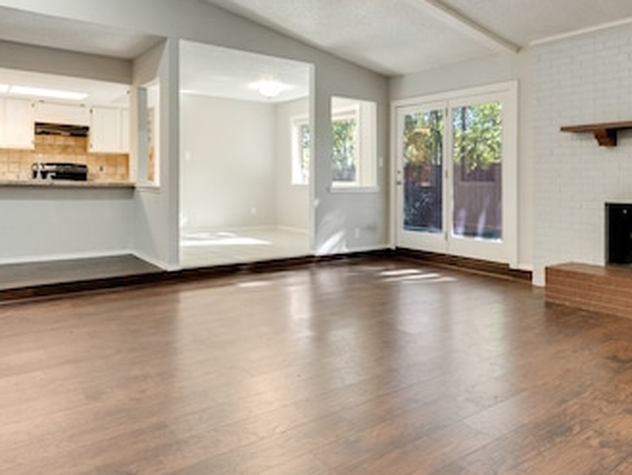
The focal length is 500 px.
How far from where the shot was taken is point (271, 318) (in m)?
4.05

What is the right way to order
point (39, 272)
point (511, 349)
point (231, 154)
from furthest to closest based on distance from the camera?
point (231, 154), point (39, 272), point (511, 349)

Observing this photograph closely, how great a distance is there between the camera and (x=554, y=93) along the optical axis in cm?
500

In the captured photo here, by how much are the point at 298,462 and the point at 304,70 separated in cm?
559

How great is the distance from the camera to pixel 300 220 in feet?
31.4

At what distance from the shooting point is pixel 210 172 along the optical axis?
9294 mm

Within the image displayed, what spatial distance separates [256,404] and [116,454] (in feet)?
2.20

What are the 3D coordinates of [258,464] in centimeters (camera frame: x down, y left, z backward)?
(85, 22, -206)

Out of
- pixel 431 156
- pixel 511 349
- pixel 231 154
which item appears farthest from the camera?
pixel 231 154

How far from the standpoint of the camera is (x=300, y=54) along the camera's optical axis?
6.09 meters

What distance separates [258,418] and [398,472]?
71 cm

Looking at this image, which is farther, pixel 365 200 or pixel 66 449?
pixel 365 200

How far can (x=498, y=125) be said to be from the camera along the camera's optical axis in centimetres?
564

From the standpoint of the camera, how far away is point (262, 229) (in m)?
9.69

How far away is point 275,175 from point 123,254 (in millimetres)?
4436

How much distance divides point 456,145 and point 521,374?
3.79 m

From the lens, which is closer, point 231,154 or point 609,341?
point 609,341

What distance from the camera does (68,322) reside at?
12.8 feet

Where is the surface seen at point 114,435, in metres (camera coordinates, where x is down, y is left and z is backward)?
(0.82, 0.86, -2.28)

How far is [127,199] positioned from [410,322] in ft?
13.1

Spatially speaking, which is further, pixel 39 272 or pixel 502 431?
pixel 39 272

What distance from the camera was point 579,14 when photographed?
4375mm

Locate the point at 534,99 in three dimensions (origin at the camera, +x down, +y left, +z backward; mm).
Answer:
(-1497, -2346, -5177)
